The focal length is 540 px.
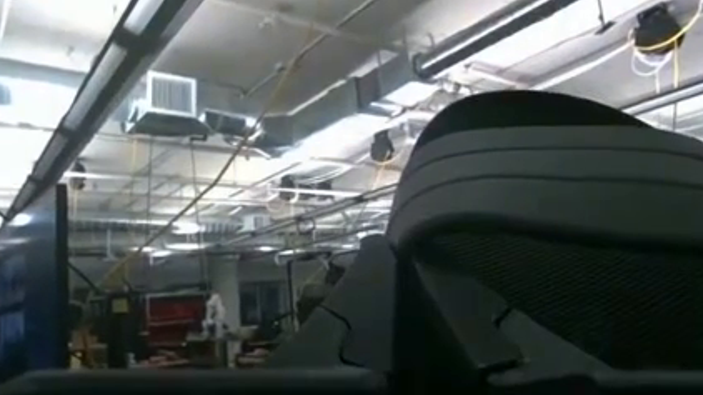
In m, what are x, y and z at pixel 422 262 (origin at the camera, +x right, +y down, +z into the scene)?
(0.012, 0.011, 0.092)

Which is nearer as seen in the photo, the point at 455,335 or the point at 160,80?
the point at 455,335

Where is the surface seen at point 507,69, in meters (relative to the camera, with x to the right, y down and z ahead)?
(1.244, -1.028, 4.275)

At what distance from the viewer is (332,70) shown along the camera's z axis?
4306 millimetres

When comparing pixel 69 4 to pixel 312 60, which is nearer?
pixel 69 4

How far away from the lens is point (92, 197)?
534.4cm

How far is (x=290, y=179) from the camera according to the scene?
567.6cm

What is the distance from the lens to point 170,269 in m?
5.169

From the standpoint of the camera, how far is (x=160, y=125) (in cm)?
410.2

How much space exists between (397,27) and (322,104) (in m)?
1.112

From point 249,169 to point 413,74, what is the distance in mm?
2203

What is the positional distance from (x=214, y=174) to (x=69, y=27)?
2.259 m

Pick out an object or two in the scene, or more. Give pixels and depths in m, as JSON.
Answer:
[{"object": "held slide", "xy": [595, 230], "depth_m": 0.102}]

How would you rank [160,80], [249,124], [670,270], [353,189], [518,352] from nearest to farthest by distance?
[518,352], [670,270], [160,80], [249,124], [353,189]

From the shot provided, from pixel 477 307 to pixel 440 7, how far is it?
3.778m

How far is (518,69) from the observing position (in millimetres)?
4303

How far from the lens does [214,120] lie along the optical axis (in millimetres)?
4387

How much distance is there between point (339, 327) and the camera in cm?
6.9
